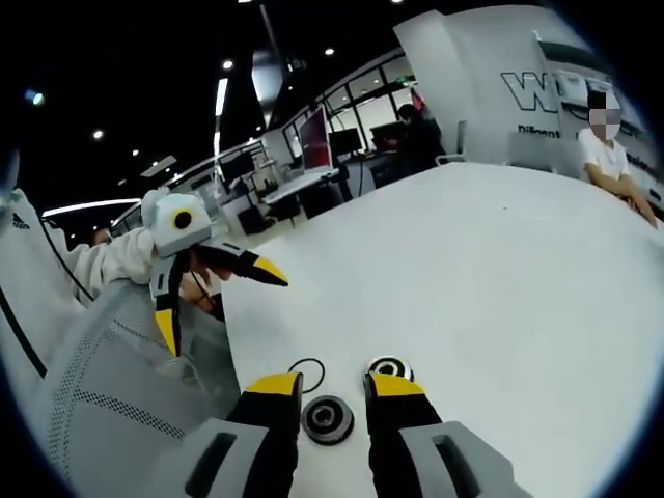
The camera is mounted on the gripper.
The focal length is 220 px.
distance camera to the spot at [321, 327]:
25.7 centimetres
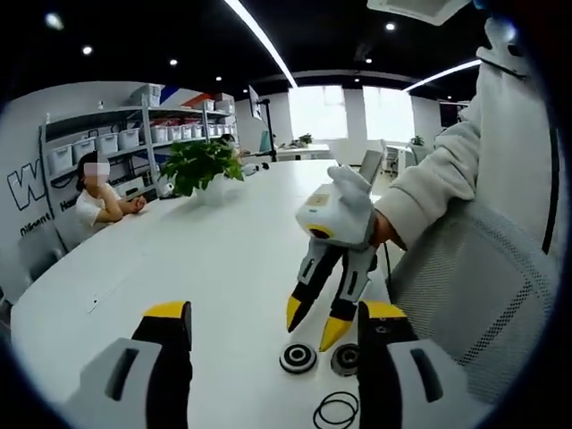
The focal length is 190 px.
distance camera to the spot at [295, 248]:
42.4 centimetres
